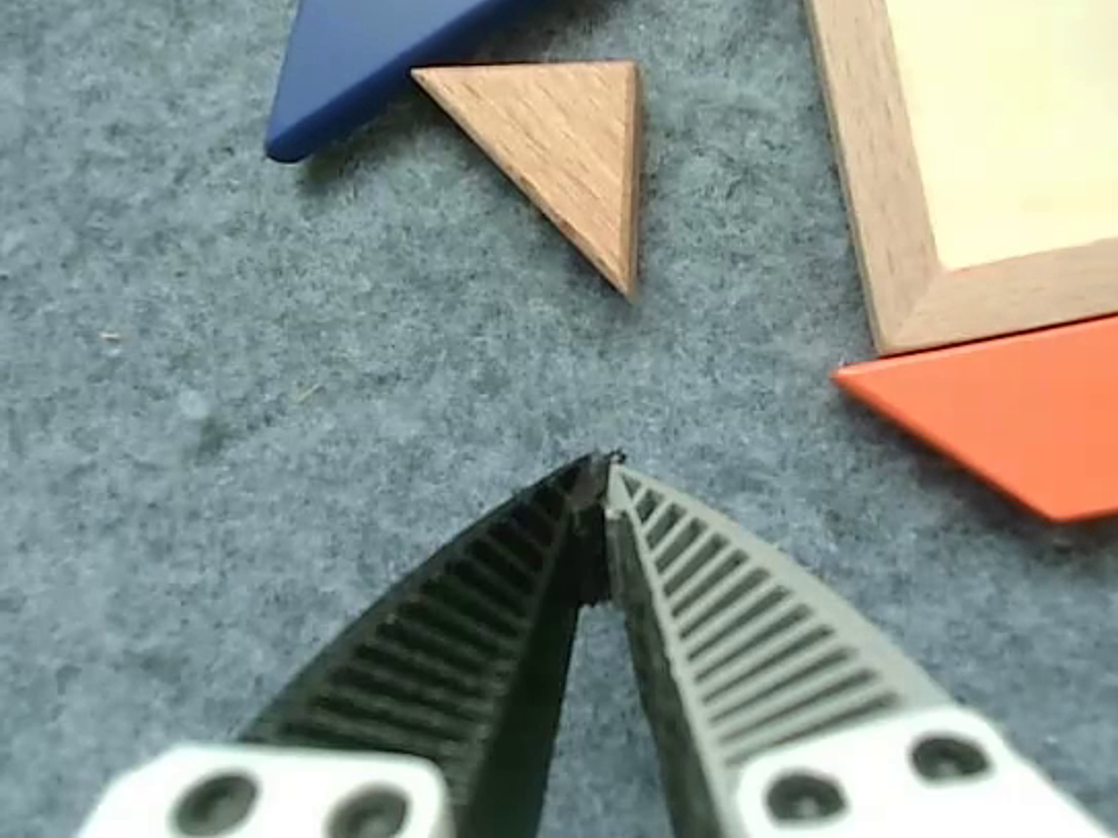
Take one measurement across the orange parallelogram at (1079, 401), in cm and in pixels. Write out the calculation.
Physical size: about 2.4 cm
Endpoints: (1066, 327), (1100, 516)
Apparent size = sqrt((1100 - 1066)^2 + (516 - 327)^2) = 192 px
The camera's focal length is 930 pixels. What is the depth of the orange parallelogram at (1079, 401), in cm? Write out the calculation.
Depth = focal length * physical size / apparent size = 930 * 2.4 / 192 = 11.6 cm
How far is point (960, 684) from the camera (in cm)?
12.8
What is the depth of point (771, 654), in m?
0.090
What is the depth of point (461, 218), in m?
0.144
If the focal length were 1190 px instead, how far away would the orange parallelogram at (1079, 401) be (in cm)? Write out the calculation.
Depth = focal length * physical size / apparent size = 1190 * 2.4 / 192 = 14.9 cm
